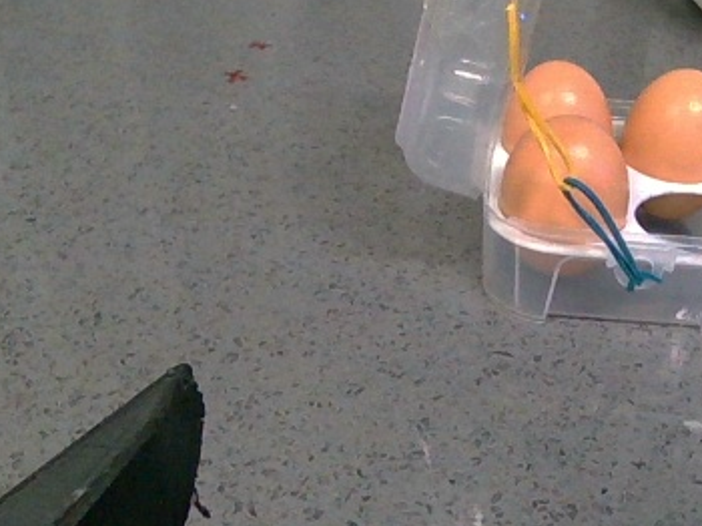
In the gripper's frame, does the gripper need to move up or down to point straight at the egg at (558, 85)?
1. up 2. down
2
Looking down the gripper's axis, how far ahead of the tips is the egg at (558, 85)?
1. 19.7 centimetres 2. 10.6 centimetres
1
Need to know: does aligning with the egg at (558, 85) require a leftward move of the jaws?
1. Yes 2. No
2
